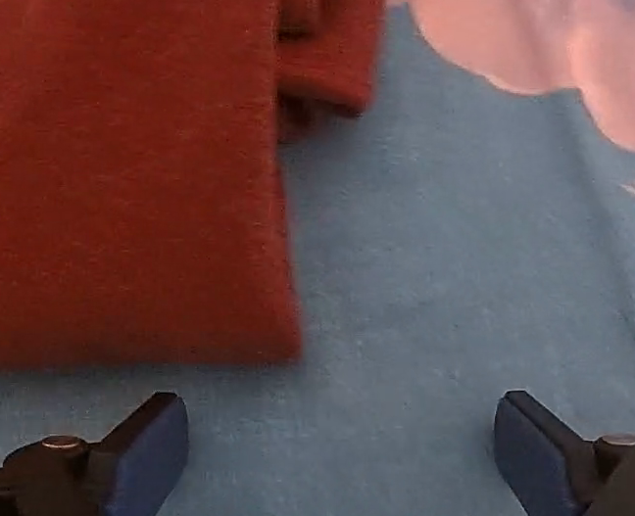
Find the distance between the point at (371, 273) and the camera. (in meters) 0.179 meters
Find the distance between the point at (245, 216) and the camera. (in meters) 0.167 meters
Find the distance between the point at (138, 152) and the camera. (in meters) 0.173 meters
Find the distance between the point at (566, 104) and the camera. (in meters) 0.202 meters
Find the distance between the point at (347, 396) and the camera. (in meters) 0.164 meters
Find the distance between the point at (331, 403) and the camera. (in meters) 0.163 meters
